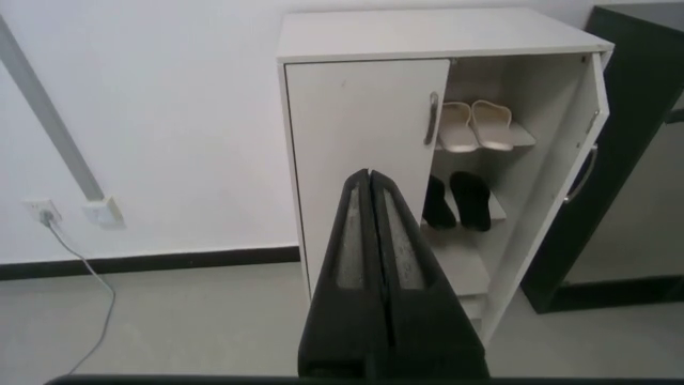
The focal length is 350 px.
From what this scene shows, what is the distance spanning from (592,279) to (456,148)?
59.4cm

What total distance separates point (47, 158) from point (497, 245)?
109.5 cm

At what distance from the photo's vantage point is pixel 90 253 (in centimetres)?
102.5

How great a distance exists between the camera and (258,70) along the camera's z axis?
2.424 ft

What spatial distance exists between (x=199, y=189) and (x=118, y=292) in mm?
430

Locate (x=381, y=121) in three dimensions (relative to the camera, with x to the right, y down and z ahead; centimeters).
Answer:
(6.3, -11.7, 53.5)

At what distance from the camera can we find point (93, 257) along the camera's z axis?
1031 mm

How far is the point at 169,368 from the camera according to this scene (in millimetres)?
844

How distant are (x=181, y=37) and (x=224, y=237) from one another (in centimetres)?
55.0

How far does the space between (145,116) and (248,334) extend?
1.968ft

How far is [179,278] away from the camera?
42.03 inches

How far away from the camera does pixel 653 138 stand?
616mm

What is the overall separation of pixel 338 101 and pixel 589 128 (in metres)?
0.391

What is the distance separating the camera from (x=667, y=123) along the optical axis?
0.600 metres

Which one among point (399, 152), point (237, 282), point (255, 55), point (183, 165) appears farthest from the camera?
point (237, 282)

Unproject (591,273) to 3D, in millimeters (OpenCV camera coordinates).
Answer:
(631, 188, 871)

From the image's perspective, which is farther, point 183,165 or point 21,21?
point 183,165

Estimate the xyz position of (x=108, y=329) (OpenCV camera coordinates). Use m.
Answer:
(-0.627, 0.358, 0.950)

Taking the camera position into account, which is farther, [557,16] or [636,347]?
[636,347]

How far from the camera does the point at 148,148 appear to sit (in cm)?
83.0

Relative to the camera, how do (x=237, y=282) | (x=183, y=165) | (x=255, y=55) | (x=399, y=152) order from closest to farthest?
1. (x=399, y=152)
2. (x=255, y=55)
3. (x=183, y=165)
4. (x=237, y=282)

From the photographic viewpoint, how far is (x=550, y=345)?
36.09 inches

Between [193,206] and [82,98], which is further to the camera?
[193,206]
